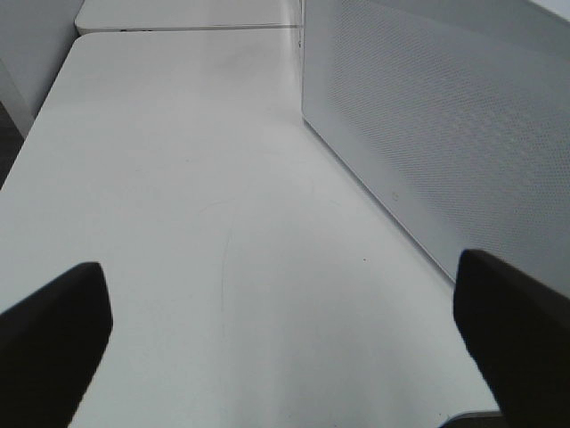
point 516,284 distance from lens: 98 mm
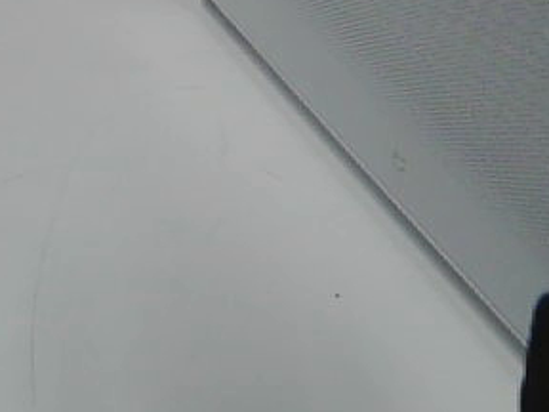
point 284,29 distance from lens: 471 mm
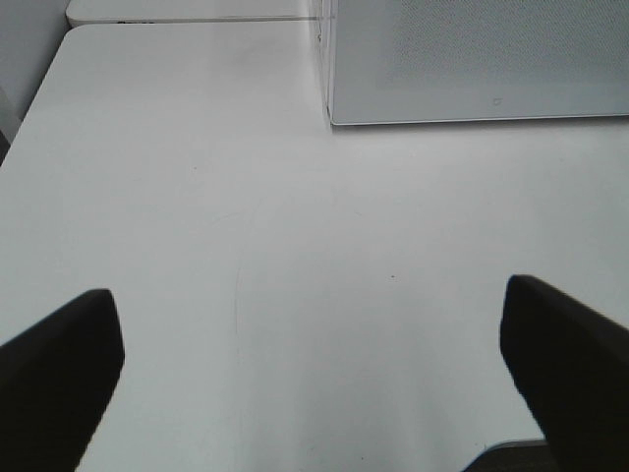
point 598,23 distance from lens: 459 mm
